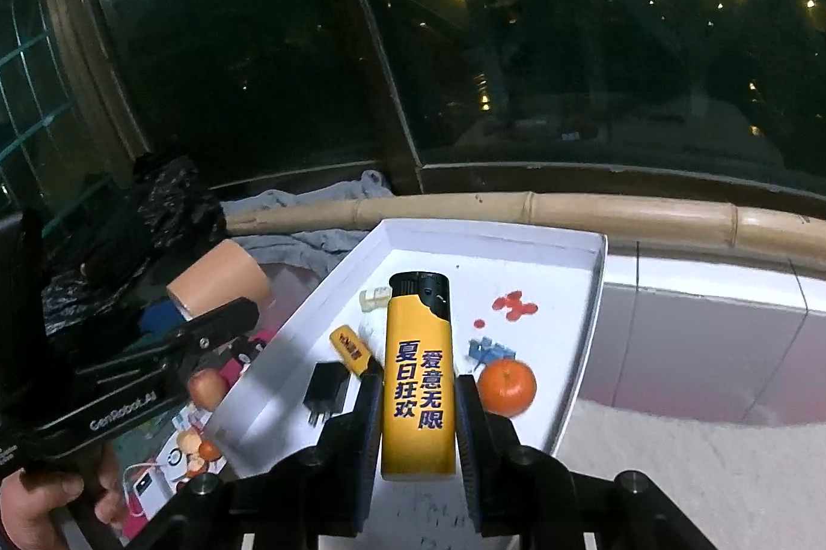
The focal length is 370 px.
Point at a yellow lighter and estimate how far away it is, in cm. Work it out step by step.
Pixel: (419, 358)
Endpoints: (384, 375), (452, 375)
Apparent span = 452 − 384 = 68 px
Physical span ≈ 2.2 cm
Distance = focal length × physical span ÷ apparent span = 370 × 2.2 ÷ 68 = 12.0 cm
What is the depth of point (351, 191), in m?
0.54
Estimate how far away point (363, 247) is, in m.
0.41
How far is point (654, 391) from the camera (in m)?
0.36
